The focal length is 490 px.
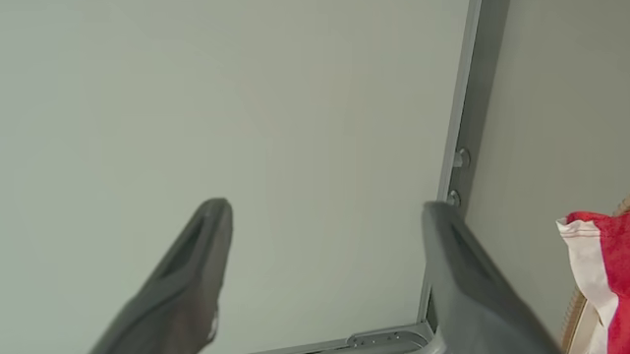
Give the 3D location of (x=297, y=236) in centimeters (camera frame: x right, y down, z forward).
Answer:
(-3.2, 10.9, 88.0)

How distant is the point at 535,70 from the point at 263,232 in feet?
1.679

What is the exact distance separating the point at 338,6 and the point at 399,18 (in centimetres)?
9.6

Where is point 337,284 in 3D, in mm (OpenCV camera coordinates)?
(45, 215, 960)

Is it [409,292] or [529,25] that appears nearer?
[529,25]

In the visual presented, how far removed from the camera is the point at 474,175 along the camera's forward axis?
3.021 feet

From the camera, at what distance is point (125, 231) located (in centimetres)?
80.2

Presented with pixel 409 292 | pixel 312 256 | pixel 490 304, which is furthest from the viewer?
pixel 409 292

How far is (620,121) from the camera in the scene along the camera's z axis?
572mm

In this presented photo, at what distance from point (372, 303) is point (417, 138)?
0.378 metres

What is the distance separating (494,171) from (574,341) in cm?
41.9

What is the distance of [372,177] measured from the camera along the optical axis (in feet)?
2.785

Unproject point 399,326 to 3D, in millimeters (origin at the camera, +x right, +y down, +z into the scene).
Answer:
(185, 328, 1056)

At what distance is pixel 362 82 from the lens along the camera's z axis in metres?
0.755

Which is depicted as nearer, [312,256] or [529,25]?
[529,25]

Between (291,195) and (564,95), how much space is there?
44.3 cm

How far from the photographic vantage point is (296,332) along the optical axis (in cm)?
100.3

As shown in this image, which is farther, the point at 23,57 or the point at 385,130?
the point at 385,130

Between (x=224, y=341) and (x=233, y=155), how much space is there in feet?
1.371

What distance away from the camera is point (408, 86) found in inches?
30.46

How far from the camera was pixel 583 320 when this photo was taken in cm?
46.9

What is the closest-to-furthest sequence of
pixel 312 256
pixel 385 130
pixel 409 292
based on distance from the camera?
1. pixel 385 130
2. pixel 312 256
3. pixel 409 292

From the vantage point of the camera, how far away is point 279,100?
2.440 feet
